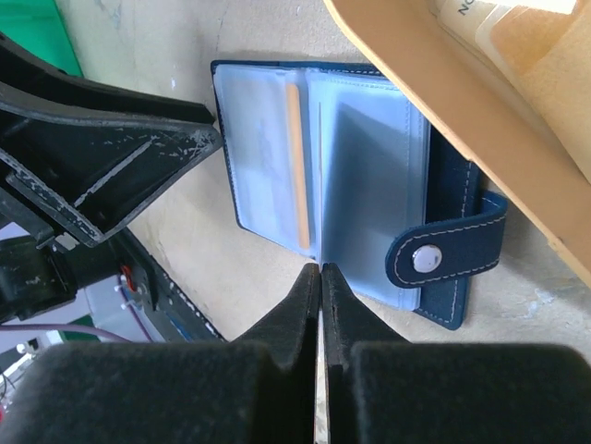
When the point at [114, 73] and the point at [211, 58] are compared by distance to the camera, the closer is the point at [211, 58].
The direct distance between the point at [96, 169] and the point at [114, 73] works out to twenty centimetres.
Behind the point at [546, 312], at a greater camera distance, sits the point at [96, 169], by seven centimetres.
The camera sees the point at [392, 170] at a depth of fifteen centimetres.
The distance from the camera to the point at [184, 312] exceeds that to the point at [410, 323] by twenty-six centimetres.
